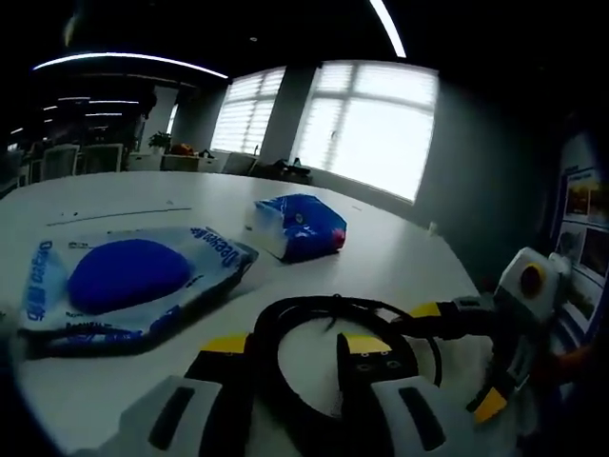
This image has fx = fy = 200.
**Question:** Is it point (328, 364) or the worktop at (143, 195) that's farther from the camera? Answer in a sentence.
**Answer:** Of the pair point (328, 364) and the worktop at (143, 195), the one farther out is the worktop at (143, 195).

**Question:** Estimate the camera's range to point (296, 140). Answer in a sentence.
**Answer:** From the viewpoint of this photo, point (296, 140) is 266 cm away.

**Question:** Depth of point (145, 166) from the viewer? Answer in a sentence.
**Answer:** In this image, the depth of point (145, 166) is roughly 214 cm.

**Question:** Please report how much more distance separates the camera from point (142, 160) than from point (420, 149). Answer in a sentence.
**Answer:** From the viewpoint, point (142, 160) is farther than point (420, 149) by approximately 30 cm.

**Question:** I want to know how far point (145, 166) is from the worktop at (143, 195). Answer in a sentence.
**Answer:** The distance separating point (145, 166) and the worktop at (143, 195) is roughly 283 cm.

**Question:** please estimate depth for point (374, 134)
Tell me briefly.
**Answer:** The image puts point (374, 134) at a depth of 204 cm.

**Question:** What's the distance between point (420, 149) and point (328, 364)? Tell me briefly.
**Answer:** Point (420, 149) and point (328, 364) are 232 cm apart.

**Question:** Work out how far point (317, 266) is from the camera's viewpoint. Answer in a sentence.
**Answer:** The estimated depth of point (317, 266) from the camera is 26 cm.

